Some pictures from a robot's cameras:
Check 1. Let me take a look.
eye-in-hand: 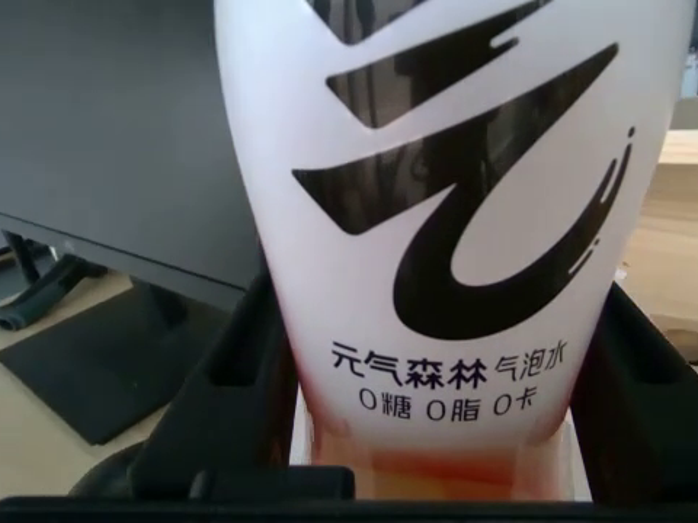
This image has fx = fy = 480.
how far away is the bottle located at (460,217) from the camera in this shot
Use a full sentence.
The bottle located at (460,217) lies at roughly 2.3 inches from the camera.
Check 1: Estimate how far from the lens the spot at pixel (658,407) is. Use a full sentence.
The depth at the spot at pixel (658,407) is 2.7 inches.
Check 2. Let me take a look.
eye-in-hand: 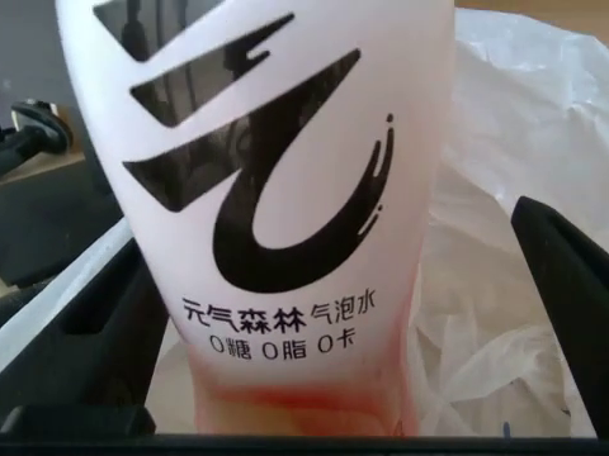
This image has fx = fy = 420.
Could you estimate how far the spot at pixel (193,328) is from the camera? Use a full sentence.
The camera sees the spot at pixel (193,328) at a depth of 3.0 inches.
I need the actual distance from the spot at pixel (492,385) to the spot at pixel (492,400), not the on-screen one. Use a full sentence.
A straight line from the spot at pixel (492,385) to the spot at pixel (492,400) would be 0.3 inches long.
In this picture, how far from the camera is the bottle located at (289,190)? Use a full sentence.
Seen from the camera, the bottle located at (289,190) lies at a depth of 2.3 inches.
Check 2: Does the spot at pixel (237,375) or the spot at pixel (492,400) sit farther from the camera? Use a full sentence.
From the camera's viewpoint, the farther of the spot at pixel (237,375) and the spot at pixel (492,400) is the spot at pixel (492,400).
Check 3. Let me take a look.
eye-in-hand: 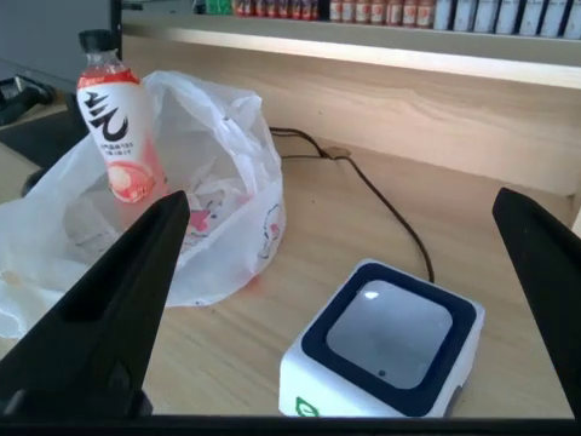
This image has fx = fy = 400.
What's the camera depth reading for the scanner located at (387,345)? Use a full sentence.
Along the camera's viewing axis, the scanner located at (387,345) is 9.5 inches out.
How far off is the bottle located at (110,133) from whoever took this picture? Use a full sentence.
The bottle located at (110,133) appears at a camera distance of 16.1 inches.
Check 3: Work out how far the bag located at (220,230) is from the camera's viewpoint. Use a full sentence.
Relative to the camera, the bag located at (220,230) sits at a depth of 15.2 inches.
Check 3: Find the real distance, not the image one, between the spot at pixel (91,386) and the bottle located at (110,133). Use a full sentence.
Measured in 3D, the distance from the spot at pixel (91,386) to the bottle located at (110,133) is 15.2 inches.
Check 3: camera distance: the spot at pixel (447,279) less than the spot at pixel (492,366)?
no
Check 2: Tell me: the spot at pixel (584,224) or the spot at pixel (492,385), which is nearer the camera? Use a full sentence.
Weighing the spot at pixel (584,224) against the spot at pixel (492,385) for camera distance, the nearer is the spot at pixel (584,224).
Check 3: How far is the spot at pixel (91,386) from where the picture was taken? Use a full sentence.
The spot at pixel (91,386) lies at roughly 2.8 inches from the camera.
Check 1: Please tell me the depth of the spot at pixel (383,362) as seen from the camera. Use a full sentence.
The picture puts the spot at pixel (383,362) at a depth of 2.9 inches.
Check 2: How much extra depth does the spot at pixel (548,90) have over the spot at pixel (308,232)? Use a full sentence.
Seen from the camera, the spot at pixel (548,90) lies further off than the spot at pixel (308,232) by about 2.1 inches.
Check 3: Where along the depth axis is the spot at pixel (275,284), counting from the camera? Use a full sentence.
The spot at pixel (275,284) sits 14.9 inches from the camera.
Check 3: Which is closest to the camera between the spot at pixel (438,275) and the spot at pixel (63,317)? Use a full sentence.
Of the spot at pixel (438,275) and the spot at pixel (63,317), nearest the camera position is the spot at pixel (63,317).
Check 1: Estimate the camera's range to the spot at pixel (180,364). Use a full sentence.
The spot at pixel (180,364) is at a depth of 16.1 inches.
